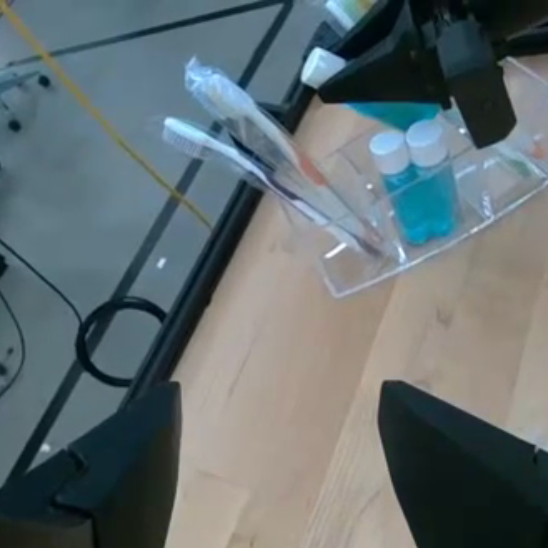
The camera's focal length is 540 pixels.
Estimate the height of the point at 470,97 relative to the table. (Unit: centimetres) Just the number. 15.2
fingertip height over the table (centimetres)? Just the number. 24.3
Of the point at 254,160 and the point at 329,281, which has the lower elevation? point at 329,281
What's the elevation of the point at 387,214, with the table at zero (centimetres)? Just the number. 4.7
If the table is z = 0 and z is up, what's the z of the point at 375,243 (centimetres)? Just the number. 2.6
